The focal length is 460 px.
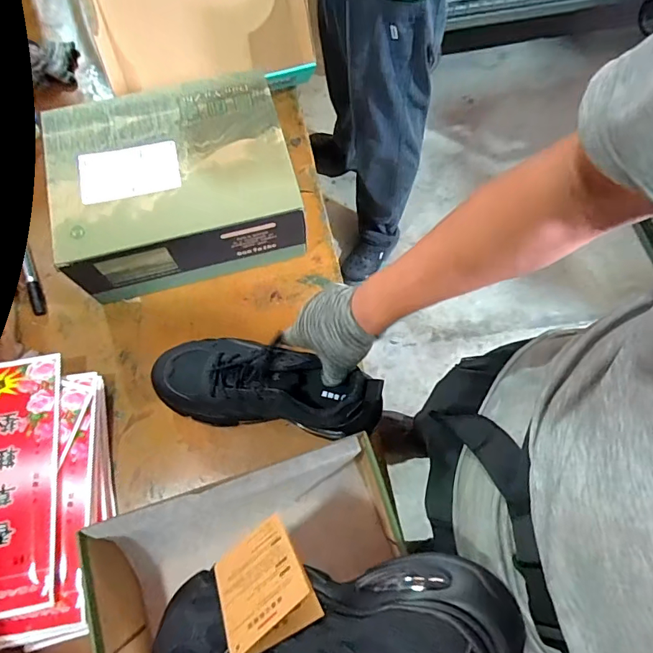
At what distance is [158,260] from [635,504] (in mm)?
577

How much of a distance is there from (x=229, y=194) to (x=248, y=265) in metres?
0.124

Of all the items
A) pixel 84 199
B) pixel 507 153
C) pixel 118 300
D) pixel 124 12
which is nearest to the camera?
pixel 84 199

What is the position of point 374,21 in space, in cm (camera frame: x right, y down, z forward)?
(8.8, -56.3, 84.7)

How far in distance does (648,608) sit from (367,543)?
0.388m

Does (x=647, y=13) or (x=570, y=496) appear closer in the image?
(x=570, y=496)

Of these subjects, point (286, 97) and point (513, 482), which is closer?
point (513, 482)

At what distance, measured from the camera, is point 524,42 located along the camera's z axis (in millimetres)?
1911

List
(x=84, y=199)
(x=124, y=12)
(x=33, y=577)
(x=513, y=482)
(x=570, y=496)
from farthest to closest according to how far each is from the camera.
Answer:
1. (x=124, y=12)
2. (x=84, y=199)
3. (x=33, y=577)
4. (x=513, y=482)
5. (x=570, y=496)

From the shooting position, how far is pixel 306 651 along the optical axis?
11.94 inches

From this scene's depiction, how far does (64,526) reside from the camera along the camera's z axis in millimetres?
548

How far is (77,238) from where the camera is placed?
59.0 cm

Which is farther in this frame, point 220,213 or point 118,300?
point 118,300

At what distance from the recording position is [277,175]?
624 millimetres

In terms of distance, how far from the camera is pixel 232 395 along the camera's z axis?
1.809 feet

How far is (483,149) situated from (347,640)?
5.893ft

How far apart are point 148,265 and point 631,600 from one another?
0.606 meters

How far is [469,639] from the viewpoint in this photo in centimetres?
30.3

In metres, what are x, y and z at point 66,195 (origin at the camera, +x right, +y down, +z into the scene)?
(-0.343, -0.173, 0.606)

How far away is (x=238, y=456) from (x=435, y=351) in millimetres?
991

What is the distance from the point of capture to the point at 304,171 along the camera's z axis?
0.792 meters

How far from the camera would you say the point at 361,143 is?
3.828 ft

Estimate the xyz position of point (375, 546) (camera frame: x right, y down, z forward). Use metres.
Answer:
(0.063, 0.280, 0.585)
